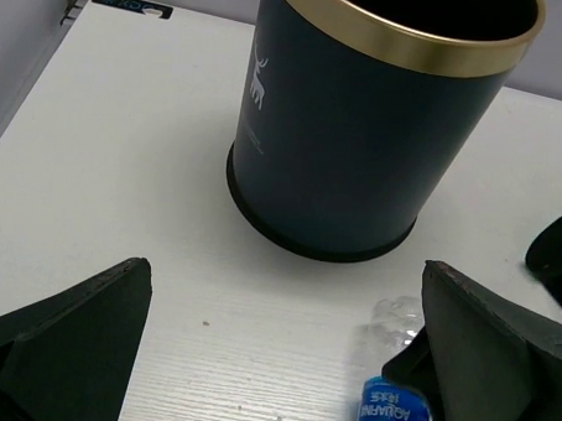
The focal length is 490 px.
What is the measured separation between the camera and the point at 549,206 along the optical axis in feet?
2.07

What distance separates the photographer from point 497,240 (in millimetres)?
574

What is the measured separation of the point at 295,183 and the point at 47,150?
27.8cm

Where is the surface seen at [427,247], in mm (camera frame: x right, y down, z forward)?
(168, 42, 548)

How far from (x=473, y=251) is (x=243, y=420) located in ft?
1.06

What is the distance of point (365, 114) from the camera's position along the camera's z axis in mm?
362

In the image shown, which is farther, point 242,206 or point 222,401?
point 242,206

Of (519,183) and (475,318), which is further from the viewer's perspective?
(519,183)

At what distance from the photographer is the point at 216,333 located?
0.44 m

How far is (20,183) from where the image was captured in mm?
496

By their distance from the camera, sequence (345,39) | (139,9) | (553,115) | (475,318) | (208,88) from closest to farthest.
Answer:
(475,318)
(345,39)
(208,88)
(139,9)
(553,115)

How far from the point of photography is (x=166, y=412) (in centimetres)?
39.2

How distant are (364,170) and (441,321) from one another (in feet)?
0.94

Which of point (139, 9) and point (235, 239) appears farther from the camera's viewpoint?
point (139, 9)

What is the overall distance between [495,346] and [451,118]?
0.31 meters

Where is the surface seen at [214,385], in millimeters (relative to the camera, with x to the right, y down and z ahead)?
(-56, 148, 412)

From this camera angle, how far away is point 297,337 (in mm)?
452

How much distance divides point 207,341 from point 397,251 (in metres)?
0.23

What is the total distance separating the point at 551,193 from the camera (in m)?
0.65

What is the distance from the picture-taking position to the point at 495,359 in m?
0.09

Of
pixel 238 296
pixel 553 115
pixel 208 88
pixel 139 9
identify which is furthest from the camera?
pixel 553 115

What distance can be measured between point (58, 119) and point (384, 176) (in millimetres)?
375

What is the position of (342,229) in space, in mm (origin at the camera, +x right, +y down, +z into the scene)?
(60, 19, 472)
